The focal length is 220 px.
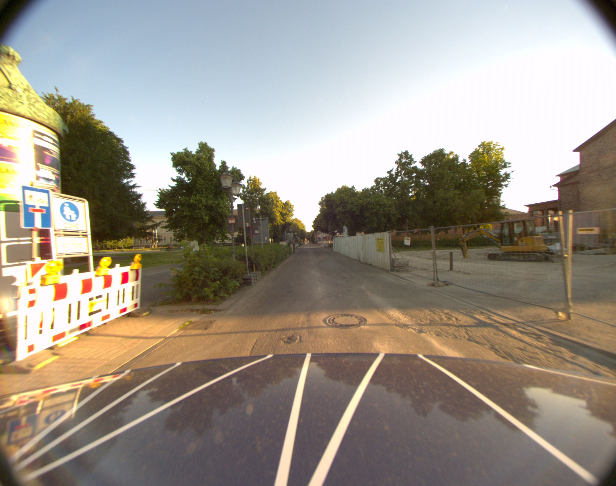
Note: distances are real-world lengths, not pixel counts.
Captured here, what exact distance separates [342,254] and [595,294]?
19995 millimetres

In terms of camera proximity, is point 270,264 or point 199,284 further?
point 270,264

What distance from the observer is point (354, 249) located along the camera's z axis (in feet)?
61.4

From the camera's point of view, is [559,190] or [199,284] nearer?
[199,284]

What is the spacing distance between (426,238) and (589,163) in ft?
100

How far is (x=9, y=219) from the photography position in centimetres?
376

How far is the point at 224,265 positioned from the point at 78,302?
11.0 ft

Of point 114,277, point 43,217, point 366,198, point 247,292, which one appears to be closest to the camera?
point 43,217

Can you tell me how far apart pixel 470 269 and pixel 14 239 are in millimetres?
14904

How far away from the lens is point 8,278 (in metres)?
3.74

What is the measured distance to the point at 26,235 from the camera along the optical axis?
3.23 meters

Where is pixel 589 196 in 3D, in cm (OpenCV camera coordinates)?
(4633, -810, 3580)

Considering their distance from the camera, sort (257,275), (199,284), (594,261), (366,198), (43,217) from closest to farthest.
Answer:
(43,217) < (199,284) < (257,275) < (594,261) < (366,198)

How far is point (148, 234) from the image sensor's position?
22493mm

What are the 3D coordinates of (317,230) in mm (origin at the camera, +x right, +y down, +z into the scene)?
(2088, -4050, 56978)

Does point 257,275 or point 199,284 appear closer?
point 199,284

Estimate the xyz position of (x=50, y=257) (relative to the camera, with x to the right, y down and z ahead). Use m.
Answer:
(-5.10, 0.23, 4.26)

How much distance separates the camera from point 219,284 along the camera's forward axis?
651 cm

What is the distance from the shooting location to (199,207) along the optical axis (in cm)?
2137

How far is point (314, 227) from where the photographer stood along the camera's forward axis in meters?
61.6

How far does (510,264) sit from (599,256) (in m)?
9.36

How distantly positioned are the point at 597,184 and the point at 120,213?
214ft

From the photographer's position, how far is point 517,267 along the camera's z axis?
11.1 metres
